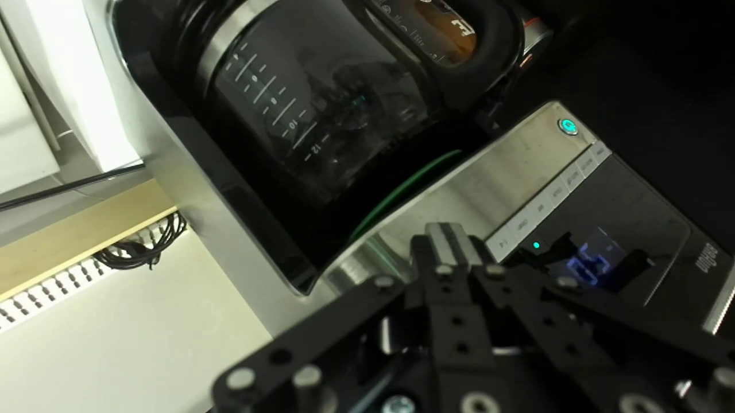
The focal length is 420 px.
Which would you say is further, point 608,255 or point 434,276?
point 608,255

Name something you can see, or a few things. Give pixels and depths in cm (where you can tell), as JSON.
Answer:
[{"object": "green-lit round button", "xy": [569, 127], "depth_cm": 23.8}, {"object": "lit display", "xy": [594, 261], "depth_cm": 19.3}, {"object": "dark glass carafe", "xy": [322, 97]}]

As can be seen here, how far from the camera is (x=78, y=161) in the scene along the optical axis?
0.55m

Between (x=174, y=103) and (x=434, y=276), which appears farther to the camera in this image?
(x=174, y=103)

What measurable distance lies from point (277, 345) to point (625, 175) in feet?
0.70

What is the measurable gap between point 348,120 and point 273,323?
145 millimetres

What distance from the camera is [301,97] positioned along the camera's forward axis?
0.760 feet

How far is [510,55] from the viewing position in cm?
24.5

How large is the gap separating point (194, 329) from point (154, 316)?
4.8 centimetres

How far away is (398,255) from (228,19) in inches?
6.87

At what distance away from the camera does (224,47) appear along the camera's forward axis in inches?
9.62

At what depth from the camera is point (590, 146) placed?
0.23 m

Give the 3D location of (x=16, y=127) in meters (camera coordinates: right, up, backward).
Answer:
(-0.365, 0.084, -0.438)

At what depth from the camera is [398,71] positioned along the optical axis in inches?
10.10

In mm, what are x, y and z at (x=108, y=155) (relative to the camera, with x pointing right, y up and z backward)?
(-226, 46, -366)

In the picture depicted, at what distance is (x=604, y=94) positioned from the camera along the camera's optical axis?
555 mm

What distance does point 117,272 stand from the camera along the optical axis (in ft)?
1.64

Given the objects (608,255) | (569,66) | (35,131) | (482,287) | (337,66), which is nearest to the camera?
(482,287)
